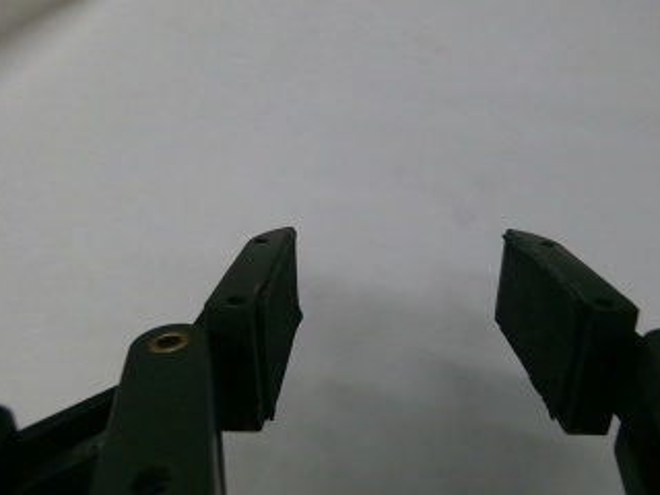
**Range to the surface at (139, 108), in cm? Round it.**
about 21 cm

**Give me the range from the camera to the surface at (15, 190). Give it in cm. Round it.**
about 18 cm

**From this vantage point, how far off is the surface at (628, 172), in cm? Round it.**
about 17 cm

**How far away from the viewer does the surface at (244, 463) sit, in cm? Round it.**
about 11 cm

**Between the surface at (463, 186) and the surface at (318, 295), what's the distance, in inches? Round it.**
about 3 in

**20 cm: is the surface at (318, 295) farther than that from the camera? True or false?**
false

